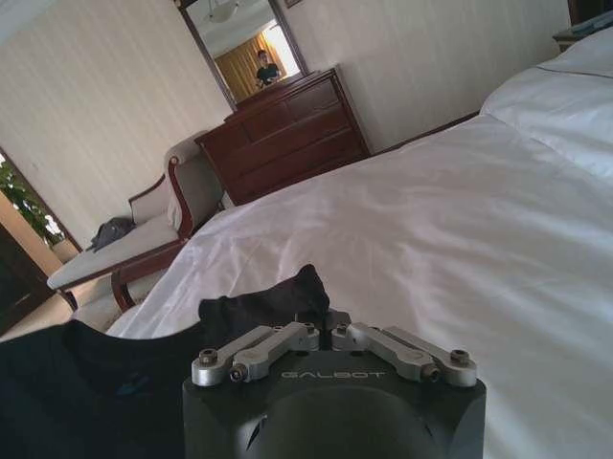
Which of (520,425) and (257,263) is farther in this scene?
(257,263)

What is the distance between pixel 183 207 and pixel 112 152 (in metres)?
1.260

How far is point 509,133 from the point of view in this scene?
92.8 centimetres

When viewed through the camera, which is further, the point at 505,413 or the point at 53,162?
the point at 53,162

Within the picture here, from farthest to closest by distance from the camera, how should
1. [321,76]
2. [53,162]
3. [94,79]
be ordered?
1. [53,162]
2. [94,79]
3. [321,76]

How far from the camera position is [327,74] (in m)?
2.503

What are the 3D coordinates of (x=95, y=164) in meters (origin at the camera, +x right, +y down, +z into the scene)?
(-1.991, -0.657, 3.576)

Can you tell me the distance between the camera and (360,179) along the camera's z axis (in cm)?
107.4

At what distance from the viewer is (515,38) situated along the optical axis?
8.691 feet

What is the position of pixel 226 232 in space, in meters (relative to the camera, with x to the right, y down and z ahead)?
(-0.243, 0.000, 1.203)

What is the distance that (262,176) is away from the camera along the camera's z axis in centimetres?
289.2

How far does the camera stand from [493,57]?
8.922 ft

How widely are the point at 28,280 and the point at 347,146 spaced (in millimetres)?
3943

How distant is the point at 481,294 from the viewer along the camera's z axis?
468mm

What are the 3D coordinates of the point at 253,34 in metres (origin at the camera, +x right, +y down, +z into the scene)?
(-0.376, -1.524, 2.854)

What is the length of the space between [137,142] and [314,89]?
1.814 metres

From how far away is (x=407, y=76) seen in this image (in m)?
2.856

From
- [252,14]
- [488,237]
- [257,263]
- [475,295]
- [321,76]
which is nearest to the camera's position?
[475,295]

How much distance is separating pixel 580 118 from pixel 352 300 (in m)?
0.542

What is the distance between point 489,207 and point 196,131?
10.004 feet

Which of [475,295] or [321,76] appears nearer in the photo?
[475,295]

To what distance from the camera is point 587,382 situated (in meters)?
0.327

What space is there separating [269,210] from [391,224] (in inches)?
20.34
